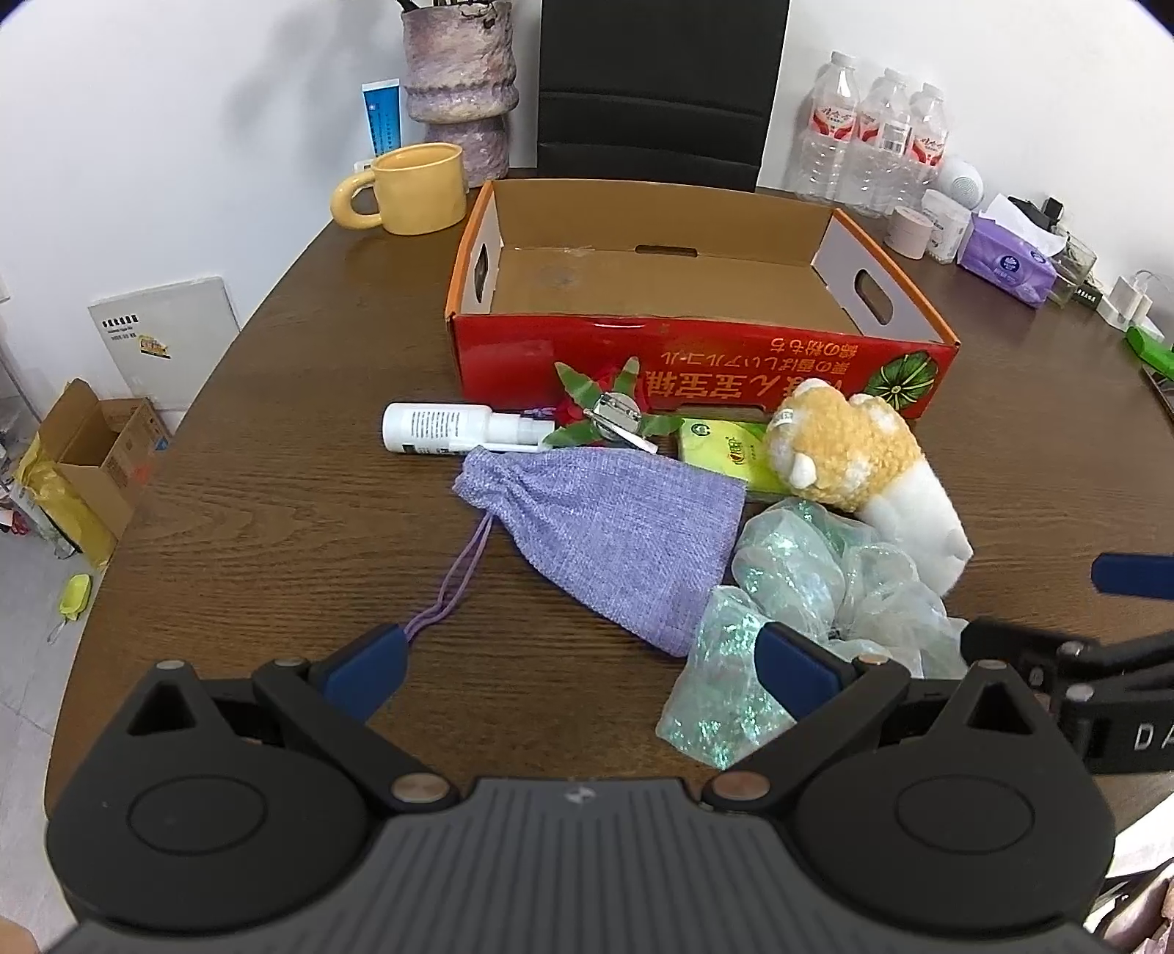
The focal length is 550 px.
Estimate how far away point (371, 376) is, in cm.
35.8
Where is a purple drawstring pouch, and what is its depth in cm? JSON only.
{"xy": [633, 531], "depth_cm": 26.7}
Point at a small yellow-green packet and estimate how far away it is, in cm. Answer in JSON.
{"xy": [731, 448], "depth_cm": 29.7}
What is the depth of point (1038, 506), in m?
0.31
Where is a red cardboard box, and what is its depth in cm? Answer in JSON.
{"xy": [735, 296], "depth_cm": 43.9}
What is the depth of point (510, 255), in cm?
46.1
